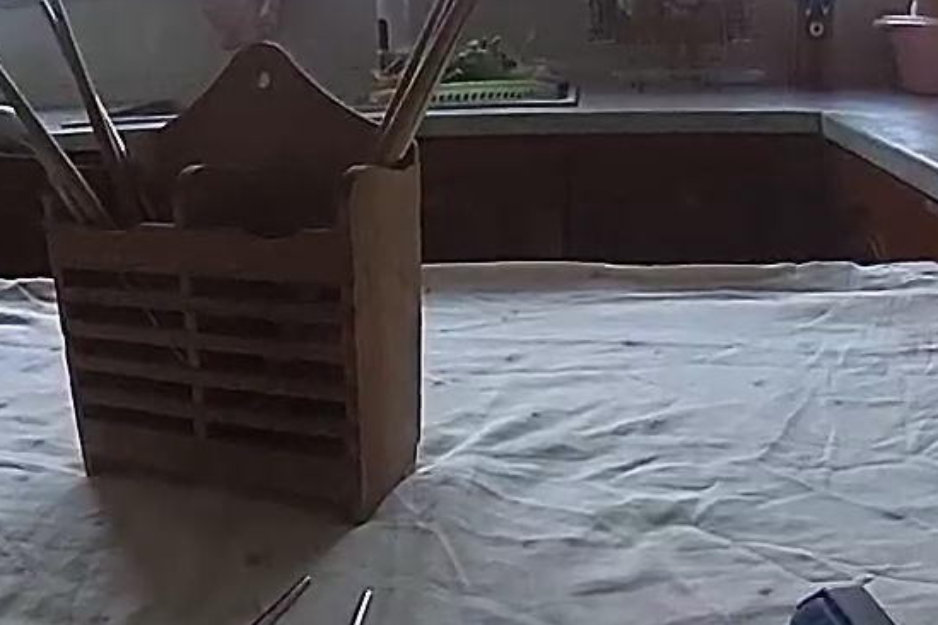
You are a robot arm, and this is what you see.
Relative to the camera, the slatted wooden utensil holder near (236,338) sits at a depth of 16.4 in.
